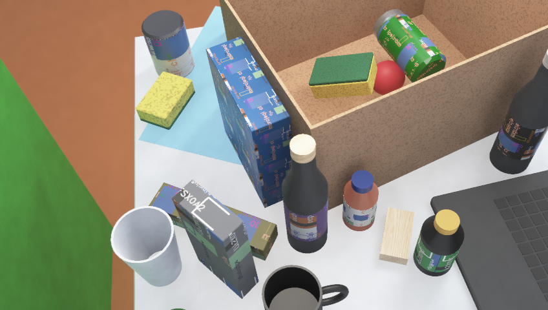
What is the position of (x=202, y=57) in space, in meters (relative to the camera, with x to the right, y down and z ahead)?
(-0.136, -0.187, 1.062)

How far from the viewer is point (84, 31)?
225.0 cm

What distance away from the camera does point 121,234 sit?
0.749m

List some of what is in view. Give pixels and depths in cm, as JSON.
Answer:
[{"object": "mug", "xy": [298, 290], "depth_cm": 77.9}, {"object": "bottle", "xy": [305, 197], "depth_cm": 69.3}, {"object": "cup", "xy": [146, 242], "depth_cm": 80.3}, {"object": "can", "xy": [168, 42], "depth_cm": 95.3}]

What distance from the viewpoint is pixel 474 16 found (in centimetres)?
93.8

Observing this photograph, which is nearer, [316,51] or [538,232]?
[538,232]

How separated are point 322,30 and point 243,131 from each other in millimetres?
322

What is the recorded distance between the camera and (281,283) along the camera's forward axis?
0.760 m

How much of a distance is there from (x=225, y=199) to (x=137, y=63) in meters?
0.361

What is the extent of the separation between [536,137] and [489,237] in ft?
0.516

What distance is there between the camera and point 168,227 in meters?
0.762

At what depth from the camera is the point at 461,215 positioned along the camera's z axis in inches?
32.22

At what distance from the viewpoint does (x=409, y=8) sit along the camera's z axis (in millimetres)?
1053

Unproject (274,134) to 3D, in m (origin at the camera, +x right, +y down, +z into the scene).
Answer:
(0.000, -0.027, 0.726)

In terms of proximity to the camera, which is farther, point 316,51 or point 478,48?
point 316,51

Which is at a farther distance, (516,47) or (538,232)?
(538,232)

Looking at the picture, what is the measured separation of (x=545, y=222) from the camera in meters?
0.801

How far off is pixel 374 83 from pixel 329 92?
0.083 meters
